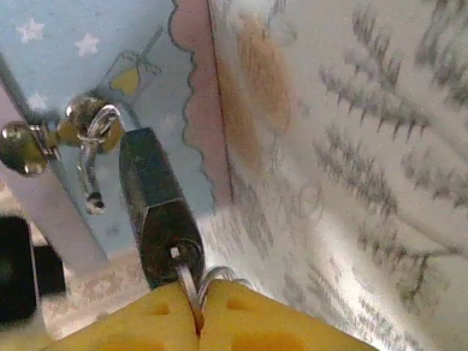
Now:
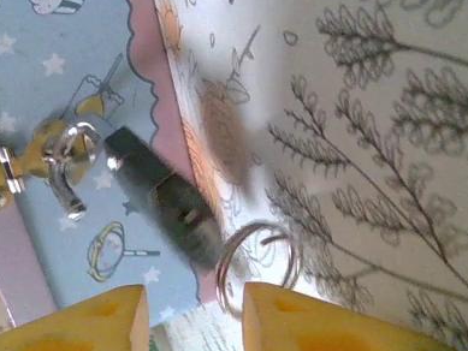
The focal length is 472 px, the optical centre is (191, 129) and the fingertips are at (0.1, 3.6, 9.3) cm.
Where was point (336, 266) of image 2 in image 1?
[400, 240]
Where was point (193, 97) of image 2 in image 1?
[229, 38]
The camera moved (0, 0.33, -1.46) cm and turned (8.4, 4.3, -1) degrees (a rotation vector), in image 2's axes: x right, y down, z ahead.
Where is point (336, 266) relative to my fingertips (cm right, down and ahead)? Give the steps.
Match in image 1: (400, 240)
Lens distortion: small
Corrected for the turn = (400, 240) rotated by (-8.4, -4.3, 1) degrees = (365, 315)
Shift in y = 315 - 266 = 49 px
Pixels from centre = 315 - 129 = 186 px
Depth = (focal length · move down - pixels from centre · move ahead) / shift = (472 · 0.33 - 186 · (-1.46)) / 49 = (155.76 - (-271.56)) / 49 = 427.32 / 49 = 8.7 cm
Right of the camera = (x - centre x) · depth / focal length = (336 - 191) · 8.7 / 472 = 2.7 cm
Down from the camera = (y - centre y) · depth / focal length = (266 - 129) · 8.7 / 472 = 2.5 cm
Offset = (right, down, depth) - fingertips = (2.7, 2.5, 8.7) - (0.1, 3.6, 9.3) = (2.6, -1.1, -0.6) cm
Between the fingers? maybe
